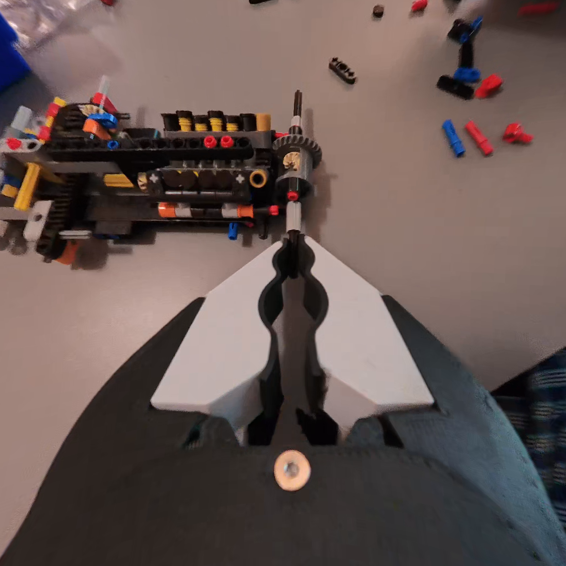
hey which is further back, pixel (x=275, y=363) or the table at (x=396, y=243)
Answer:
The table at (x=396, y=243).
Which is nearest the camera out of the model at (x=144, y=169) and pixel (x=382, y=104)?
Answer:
The model at (x=144, y=169).
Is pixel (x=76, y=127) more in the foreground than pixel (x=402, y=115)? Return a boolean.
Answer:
True
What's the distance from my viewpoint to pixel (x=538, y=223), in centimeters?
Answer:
15 cm.
